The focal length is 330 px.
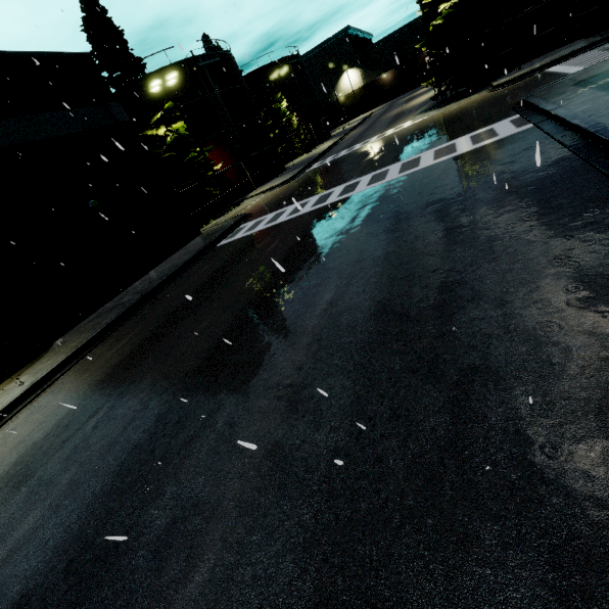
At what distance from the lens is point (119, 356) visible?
9.80m

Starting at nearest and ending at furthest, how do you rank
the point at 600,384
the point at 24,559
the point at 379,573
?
the point at 379,573 → the point at 600,384 → the point at 24,559

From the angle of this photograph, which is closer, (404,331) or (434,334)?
(434,334)

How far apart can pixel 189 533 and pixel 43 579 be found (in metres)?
2.11

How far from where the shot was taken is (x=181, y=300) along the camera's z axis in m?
11.8

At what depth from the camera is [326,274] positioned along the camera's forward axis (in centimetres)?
803

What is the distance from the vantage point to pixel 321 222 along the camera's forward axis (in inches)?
487

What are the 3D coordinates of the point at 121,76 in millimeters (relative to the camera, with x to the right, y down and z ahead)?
(-13367, -16689, 24482)

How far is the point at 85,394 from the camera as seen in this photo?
8.44 metres

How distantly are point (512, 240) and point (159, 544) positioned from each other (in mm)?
6807

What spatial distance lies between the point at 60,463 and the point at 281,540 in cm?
532

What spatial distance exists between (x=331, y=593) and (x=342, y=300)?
4652 millimetres

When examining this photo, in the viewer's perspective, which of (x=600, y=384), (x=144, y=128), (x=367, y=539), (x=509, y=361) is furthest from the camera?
(x=144, y=128)

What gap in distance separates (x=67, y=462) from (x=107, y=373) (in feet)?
10.7

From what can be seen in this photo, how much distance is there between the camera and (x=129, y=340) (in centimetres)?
1061

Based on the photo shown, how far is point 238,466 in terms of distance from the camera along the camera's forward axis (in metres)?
4.16

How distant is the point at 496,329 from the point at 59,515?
22.2ft

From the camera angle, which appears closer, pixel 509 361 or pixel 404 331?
pixel 509 361

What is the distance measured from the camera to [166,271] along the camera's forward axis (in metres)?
16.6

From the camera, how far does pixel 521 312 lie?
4.18m

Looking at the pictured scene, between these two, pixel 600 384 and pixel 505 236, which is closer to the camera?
pixel 600 384

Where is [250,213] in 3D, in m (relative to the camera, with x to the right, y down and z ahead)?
(-3.56, -6.13, 22.10)

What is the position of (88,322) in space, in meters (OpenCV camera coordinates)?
(-9.41, 0.79, 14.53)
